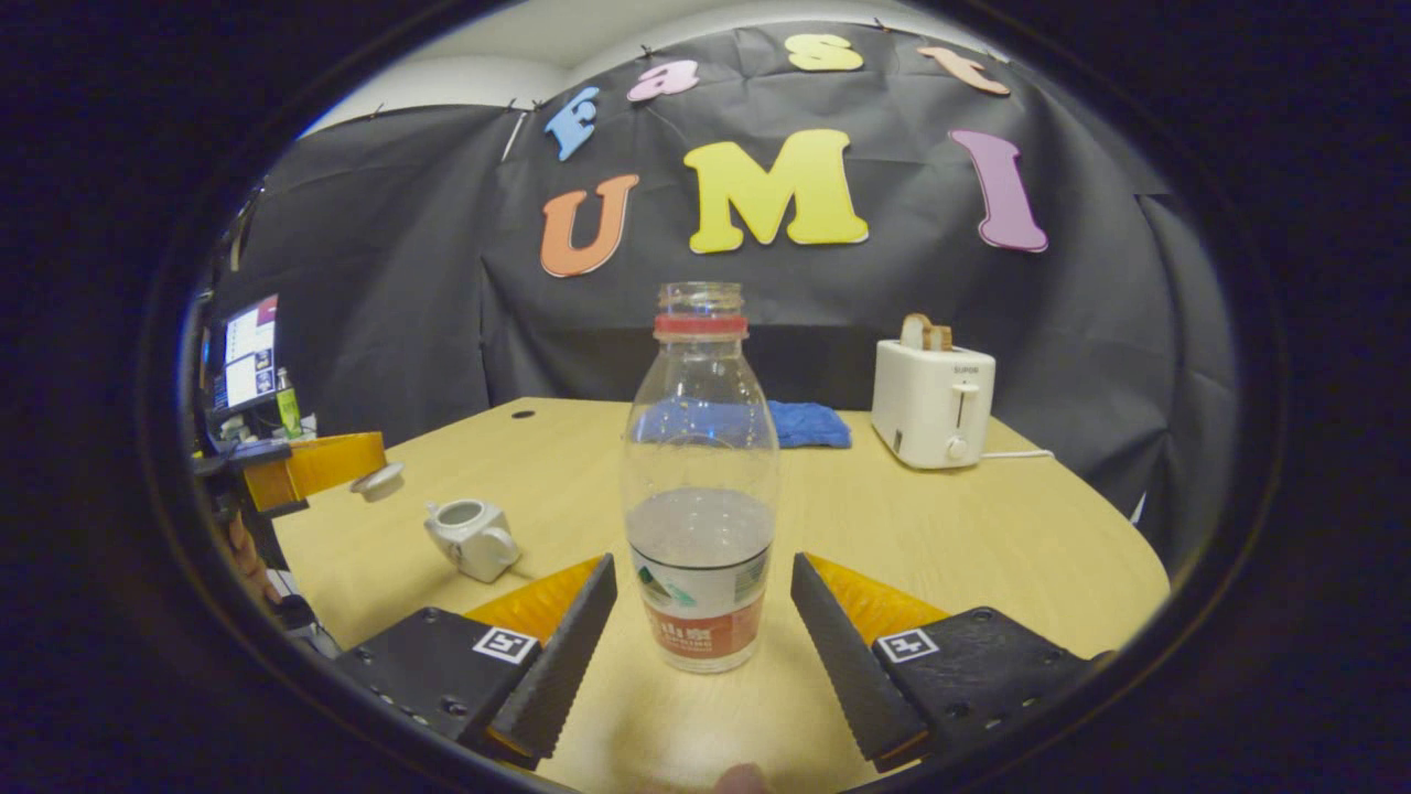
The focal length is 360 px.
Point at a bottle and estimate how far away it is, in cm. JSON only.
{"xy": [698, 442], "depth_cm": 11.3}
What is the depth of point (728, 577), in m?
0.126
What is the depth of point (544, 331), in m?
0.913
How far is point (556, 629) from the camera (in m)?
0.084
